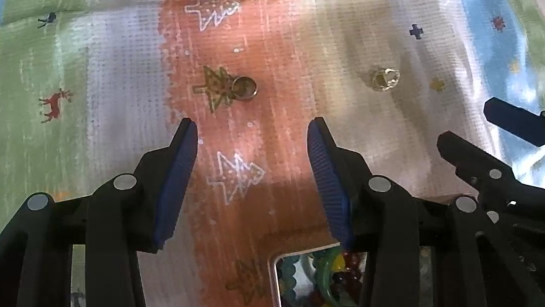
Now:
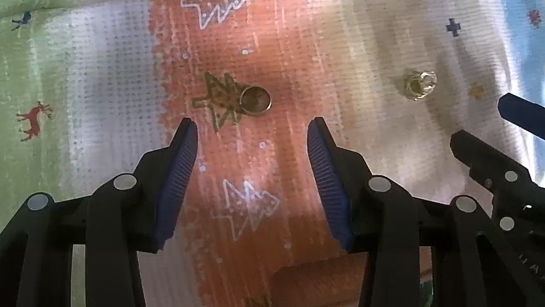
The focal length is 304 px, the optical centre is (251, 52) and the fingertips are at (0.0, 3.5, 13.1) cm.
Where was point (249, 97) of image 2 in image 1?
[239, 85]
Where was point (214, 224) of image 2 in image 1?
[209, 190]
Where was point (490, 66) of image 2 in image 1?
[451, 64]
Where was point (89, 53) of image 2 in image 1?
[107, 48]
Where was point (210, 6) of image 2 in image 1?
[208, 12]
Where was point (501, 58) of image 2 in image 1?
[462, 57]
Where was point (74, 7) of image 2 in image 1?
[95, 10]
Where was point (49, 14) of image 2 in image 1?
[73, 15]
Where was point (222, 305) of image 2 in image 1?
[215, 266]
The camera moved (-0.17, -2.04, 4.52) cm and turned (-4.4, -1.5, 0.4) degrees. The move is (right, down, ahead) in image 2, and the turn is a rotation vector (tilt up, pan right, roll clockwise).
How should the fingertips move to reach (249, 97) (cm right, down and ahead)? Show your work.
Match in image 1: (239, 85)
Lens distortion: small
With the camera's turn undone = (239, 85) rotated by (4.4, 1.5, -0.4) degrees = (247, 62)
Shift in y = 62 - 97 = -35 px
Pixels from centre = 62 - 52 = 10 px
Depth = (focal length * move down - pixels from centre * move ahead) / shift = (304 * (-2.04) - 10 * 4.52) / (-35) = (-620.16 - 45.2) / (-35) = -665.36 / (-35) = 19.0 cm
Right of the camera = (x - centre x) * depth / focal length = (249 - 251) * 19.0 / 304 = -0.1 cm
Down from the camera = (y - centre y) * depth / focal length = (97 - 52) * 19.0 / 304 = 2.8 cm
Offset = (right, down, depth) - fingertips = (-0.1, 2.8, 19.0) - (0.0, 3.5, 13.1) = (-0.1, -0.7, 5.9) cm
Between the fingers? no
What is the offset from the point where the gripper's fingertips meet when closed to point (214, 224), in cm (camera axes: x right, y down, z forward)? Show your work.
Match in image 1: (209, 190)
Lens distortion: too large to triangulate
Estimated depth: about 15.8 cm
Right of the camera: about -2.2 cm
Down from the camera: about 10.2 cm
Offset = (right, down, depth) - fingertips = (-2.2, 10.2, 15.8) - (0.0, 3.5, 13.1) = (-2.2, 6.7, 2.7) cm
Between the fingers? no
